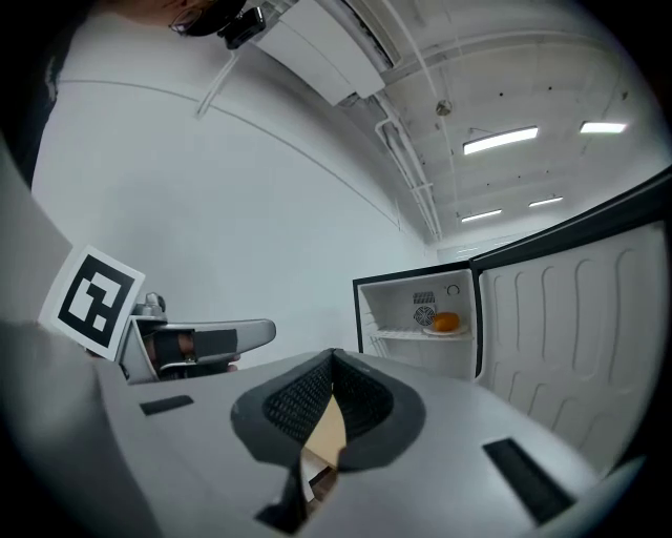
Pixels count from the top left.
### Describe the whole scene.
A fisheye camera looks out over a grey gripper with dark textured fingers towards a small fridge whose door is open, with a round orange item on the shelf inside. A black-and-white square marker is on the left, next to a hand partly hidden by the grey device. Behind are plain white walls, pipes and a white ceiling with bright lights, and part of a person's face shows at the top left.

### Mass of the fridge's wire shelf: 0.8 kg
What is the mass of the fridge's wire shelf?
0.8 kg

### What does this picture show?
A wide-angle view from a gripper in a white room, facing a small open fridge with an orange item on its shelf.

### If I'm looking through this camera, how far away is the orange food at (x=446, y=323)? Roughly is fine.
~0.4 metres

